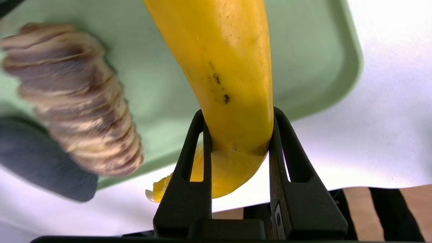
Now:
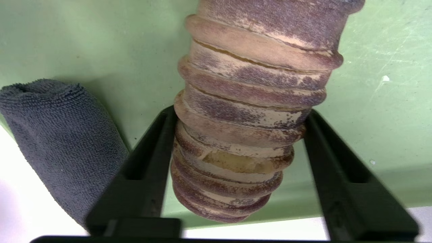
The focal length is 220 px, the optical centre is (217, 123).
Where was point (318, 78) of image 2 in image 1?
[83, 105]
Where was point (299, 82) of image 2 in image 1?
[73, 110]
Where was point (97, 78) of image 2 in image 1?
[23, 109]
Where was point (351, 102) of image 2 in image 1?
[155, 93]
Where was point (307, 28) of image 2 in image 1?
[54, 88]
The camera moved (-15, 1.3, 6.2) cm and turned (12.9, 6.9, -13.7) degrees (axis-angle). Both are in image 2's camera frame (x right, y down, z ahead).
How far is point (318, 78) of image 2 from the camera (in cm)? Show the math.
Same point in image 1: (83, 105)
Lens distortion: small
With the camera's turn undone = (83, 105) rotated by (-12.9, -6.9, 13.7) degrees = (48, 118)
Disparity in x = 48 − 318 = -270 px
Pixels from centre = 48 − 217 = -169 px
Depth = (focal length × move right − pixels from centre × move ahead) / disparity = (220 × (-15) − (-169) × 6.2) / (-270) = (-3300 − (-1047.8)) / (-270) = -2252.2 / (-270) = 8.3 cm
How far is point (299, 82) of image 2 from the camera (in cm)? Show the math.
Same point in image 1: (73, 110)
Lens distortion: small
With the camera's turn undone = (73, 110) rotated by (-12.9, -6.9, 13.7) degrees = (35, 120)
Disparity in x = 35 − 299 = -264 px
Pixels from centre = 35 − 217 = -182 px
Depth = (focal length × move right − pixels from centre × move ahead) / disparity = (220 × (-15) − (-182) × 6.2) / (-264) = (-3300 − (-1128.4)) / (-264) = -2171.6 / (-264) = 8.2 cm
